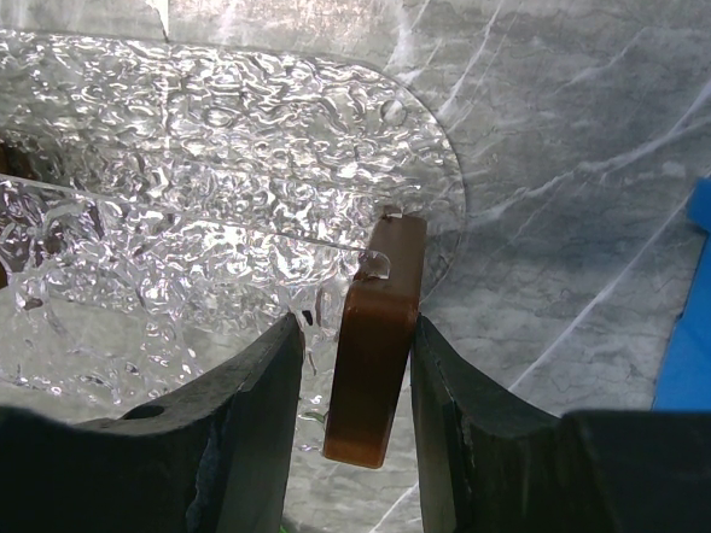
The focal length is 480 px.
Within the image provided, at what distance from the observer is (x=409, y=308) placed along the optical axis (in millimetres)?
124

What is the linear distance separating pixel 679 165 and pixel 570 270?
55mm

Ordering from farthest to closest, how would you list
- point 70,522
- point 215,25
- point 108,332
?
point 108,332, point 215,25, point 70,522

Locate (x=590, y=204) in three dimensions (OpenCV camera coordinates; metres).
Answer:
(0.093, -0.024, 0.183)

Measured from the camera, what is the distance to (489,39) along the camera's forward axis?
16.6 cm

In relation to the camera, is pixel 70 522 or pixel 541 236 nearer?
pixel 70 522

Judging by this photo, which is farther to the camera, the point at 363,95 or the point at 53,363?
the point at 53,363

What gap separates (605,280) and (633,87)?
7.6cm

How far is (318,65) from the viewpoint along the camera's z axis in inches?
7.03

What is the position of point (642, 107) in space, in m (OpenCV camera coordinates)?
(0.104, -0.057, 0.166)

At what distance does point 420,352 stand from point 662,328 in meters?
0.14

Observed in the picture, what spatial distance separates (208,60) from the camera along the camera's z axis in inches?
7.26

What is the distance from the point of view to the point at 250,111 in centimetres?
19.0

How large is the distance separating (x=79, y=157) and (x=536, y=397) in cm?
23.4

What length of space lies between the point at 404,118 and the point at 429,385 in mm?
118

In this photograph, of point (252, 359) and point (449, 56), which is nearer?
point (252, 359)

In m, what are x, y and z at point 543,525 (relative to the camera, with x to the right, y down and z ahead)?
(0.016, 0.022, 0.039)

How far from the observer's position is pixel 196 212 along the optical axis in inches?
8.30

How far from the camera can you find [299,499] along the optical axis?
0.907 feet

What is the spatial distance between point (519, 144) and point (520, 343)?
8.9 centimetres

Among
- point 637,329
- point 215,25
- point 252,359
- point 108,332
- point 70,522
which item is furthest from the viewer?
point 108,332

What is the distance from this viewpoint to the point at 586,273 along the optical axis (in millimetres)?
194

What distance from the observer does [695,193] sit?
169 millimetres
